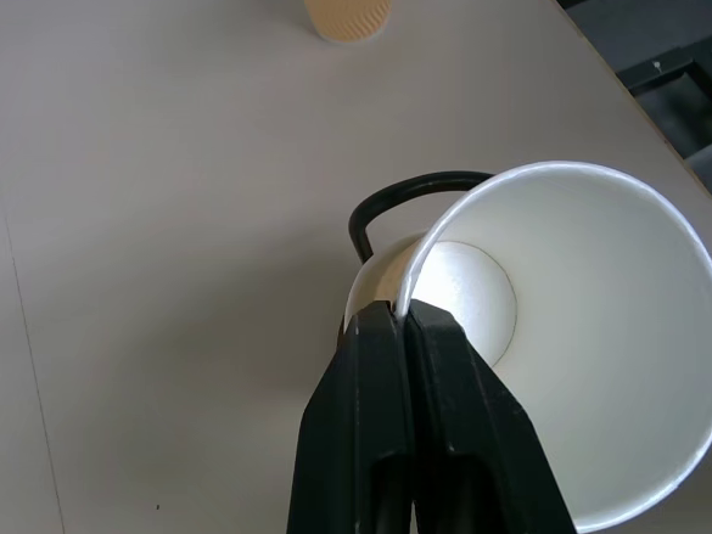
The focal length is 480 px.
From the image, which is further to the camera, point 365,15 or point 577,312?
point 365,15

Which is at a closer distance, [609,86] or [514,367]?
[514,367]

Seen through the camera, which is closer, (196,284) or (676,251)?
(676,251)

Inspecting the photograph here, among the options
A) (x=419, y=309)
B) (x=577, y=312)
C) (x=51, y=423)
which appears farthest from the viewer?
(x=51, y=423)

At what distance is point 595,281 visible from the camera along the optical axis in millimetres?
133

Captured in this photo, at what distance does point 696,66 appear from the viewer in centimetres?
97.0

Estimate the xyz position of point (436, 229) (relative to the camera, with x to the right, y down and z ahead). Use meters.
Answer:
(0.015, -0.007, 0.093)

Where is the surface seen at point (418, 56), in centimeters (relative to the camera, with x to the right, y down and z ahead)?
(4.0, -13.7, 31.4)

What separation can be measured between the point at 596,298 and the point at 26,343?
0.984 feet

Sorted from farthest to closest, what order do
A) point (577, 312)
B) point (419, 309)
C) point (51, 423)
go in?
point (51, 423), point (577, 312), point (419, 309)

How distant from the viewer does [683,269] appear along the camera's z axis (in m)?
0.104

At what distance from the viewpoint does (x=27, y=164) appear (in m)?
0.313

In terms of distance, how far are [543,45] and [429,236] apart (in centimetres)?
27.5

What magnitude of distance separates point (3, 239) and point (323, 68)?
9.20 inches

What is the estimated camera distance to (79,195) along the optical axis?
11.87 inches

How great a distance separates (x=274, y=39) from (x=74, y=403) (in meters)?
0.261

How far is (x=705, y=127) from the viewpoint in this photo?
96.6 centimetres

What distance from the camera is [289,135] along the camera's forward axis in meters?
0.302

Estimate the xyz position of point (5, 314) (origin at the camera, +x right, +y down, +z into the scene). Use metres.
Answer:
(-0.213, 0.029, 0.281)

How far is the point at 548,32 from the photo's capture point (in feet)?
1.020

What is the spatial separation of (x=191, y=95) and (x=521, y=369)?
0.888ft

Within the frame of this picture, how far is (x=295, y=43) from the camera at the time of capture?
323 mm

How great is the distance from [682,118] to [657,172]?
34.96 inches
